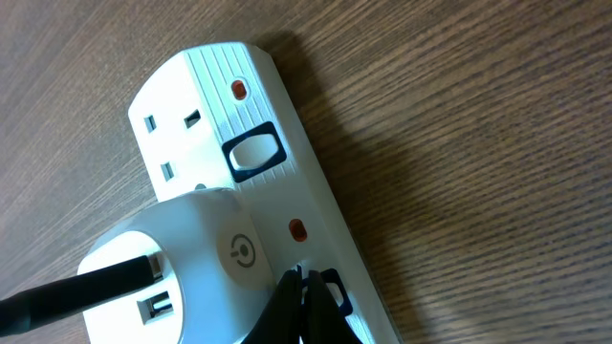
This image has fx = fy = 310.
Is point column 313, row 20 or is point column 472, row 126 the farther one from the camera?
point column 313, row 20

Give the 3D distance separating point column 16, row 169 and point column 313, row 20.
0.279 metres

what's the real distance point column 472, row 126 to point column 432, row 169
0.018 metres

What distance is point column 118, row 62 from the camera at?
0.180 metres

What distance separates point column 432, row 169 from the camera?
0.103 metres

please estimate depth for point column 131, row 96
0.175 metres

